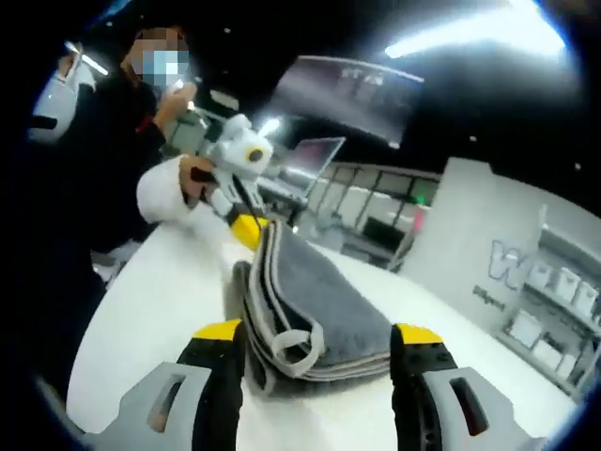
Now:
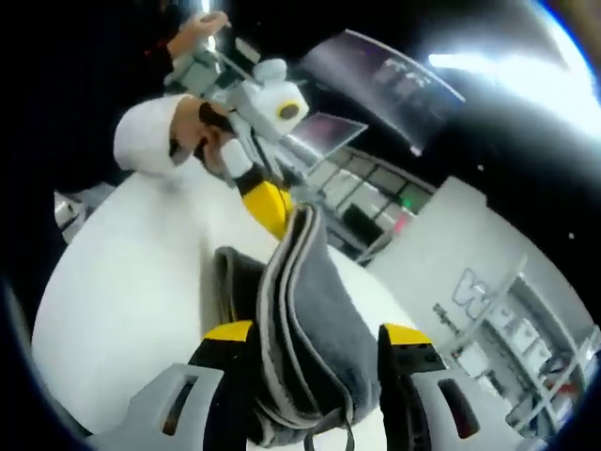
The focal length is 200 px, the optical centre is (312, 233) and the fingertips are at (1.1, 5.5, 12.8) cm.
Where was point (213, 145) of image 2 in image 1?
[209, 192]
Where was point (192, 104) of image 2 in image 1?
[189, 163]
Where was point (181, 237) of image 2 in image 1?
[202, 265]
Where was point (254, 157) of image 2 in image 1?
[233, 198]
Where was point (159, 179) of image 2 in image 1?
[178, 224]
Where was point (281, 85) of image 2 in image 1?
[242, 138]
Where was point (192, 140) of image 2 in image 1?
[196, 189]
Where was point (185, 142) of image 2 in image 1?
[192, 192]
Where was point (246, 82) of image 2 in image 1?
[220, 139]
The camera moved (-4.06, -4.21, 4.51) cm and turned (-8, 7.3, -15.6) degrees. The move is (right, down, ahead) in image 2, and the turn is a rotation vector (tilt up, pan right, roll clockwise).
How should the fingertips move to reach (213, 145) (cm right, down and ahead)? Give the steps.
Same point in image 1: (209, 192)
Lens distortion: too large to triangulate
Estimated depth ≈ 17.9 cm
Right of the camera ≈ -10.6 cm
Down from the camera ≈ -9.5 cm
From the fingertips = (right, down, depth) − fingertips = (-10.6, -9.5, 17.9) − (1.1, 5.5, 12.8) = (-11.7, -15.0, 5.1) cm
Would the fingertips close on that exact spot? no
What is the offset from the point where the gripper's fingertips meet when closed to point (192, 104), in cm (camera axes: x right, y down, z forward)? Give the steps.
Same point in image 1: (189, 163)
Lens distortion: too large to triangulate
Estimated depth ≈ 15.8 cm
Right of the camera ≈ -13.5 cm
Down from the camera ≈ -14.5 cm
From the fingertips = (right, down, depth) − fingertips = (-13.5, -14.5, 15.8) − (1.1, 5.5, 12.8) = (-14.6, -20.0, 3.0) cm
Would the fingertips close on that exact spot? no
